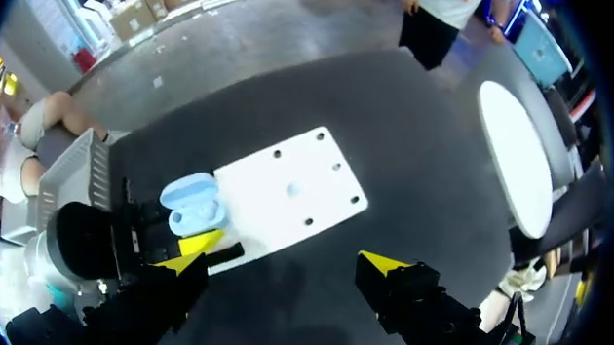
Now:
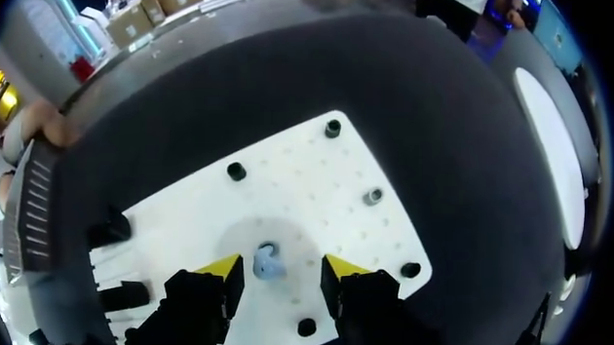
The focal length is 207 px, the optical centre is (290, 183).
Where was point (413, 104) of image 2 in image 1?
[368, 123]
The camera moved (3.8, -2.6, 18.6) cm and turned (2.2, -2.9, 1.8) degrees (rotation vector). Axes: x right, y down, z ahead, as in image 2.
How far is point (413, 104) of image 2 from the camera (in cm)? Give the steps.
In image 1: (368, 123)
Lens distortion: too large to triangulate
Depth ≈ 16.9 cm
